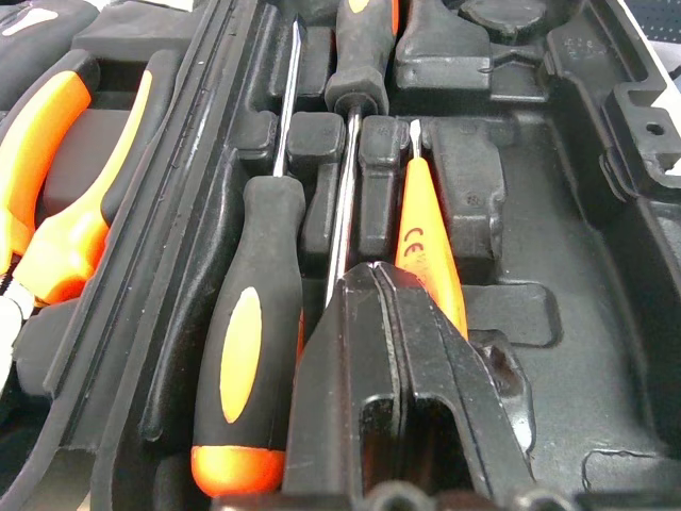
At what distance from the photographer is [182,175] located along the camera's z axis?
0.122 meters

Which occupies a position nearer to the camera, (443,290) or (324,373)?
(324,373)

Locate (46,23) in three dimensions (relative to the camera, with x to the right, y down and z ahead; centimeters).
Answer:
(-11.7, -9.3, 16.5)

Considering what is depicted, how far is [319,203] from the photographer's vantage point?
0.410 feet

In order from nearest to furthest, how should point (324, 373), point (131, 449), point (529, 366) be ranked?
1. point (324, 373)
2. point (131, 449)
3. point (529, 366)

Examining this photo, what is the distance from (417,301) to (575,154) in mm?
103

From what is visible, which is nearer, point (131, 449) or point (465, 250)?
point (131, 449)

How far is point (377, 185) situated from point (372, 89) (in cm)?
3.8

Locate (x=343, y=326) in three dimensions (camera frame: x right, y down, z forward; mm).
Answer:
(1, 12, 70)

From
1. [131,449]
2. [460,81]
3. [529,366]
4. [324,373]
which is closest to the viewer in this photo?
[324,373]

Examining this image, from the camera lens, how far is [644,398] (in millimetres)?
105

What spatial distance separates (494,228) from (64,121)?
0.147 m

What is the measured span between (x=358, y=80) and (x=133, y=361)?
109 mm

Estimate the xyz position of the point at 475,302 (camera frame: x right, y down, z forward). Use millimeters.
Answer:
(39, 13, 121)

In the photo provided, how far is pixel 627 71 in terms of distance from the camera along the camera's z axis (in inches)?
5.61

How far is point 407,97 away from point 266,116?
0.054 metres

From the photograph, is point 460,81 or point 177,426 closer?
point 177,426

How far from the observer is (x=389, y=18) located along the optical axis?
6.51 inches

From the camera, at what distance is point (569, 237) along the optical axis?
13.1 centimetres

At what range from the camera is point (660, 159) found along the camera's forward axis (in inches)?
4.65

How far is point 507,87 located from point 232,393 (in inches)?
5.65

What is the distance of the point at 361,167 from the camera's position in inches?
5.14

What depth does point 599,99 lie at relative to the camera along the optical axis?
0.137 meters
